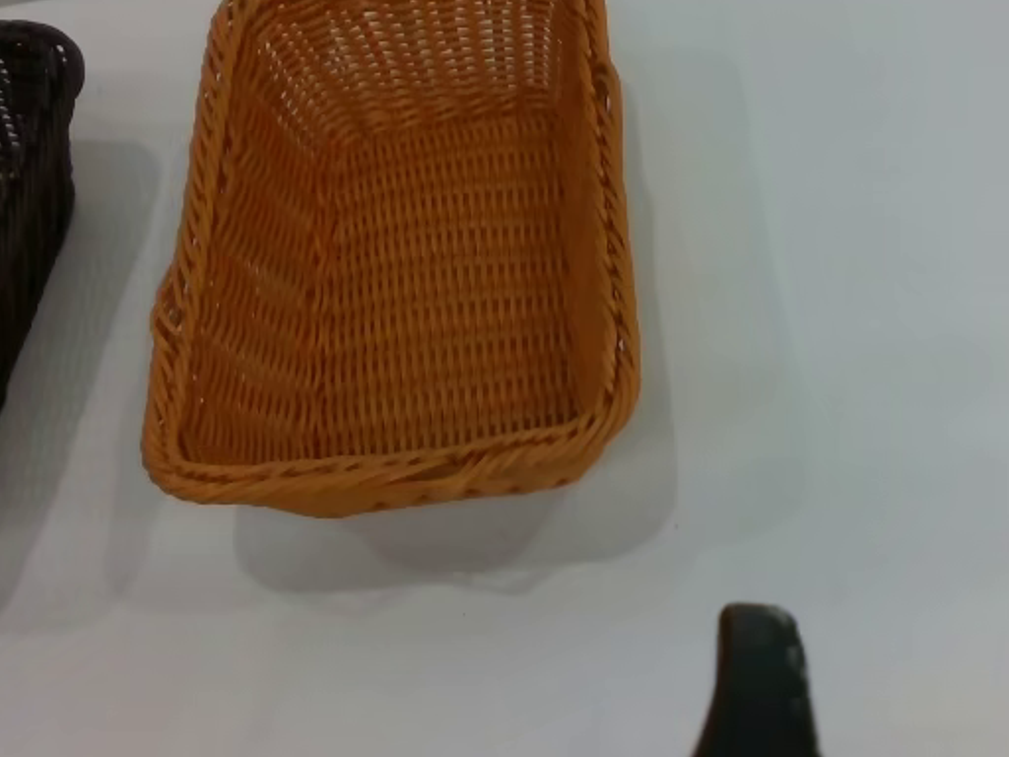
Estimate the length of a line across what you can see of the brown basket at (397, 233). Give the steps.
Physical span ~ 19.0 cm
Edge pixels: (180, 237), (624, 216)
Apparent span = sqrt((624 - 180)**2 + (237 - 216)**2) = 444 px
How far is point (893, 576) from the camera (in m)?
0.483
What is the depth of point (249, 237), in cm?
55.4
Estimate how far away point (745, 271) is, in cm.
56.7
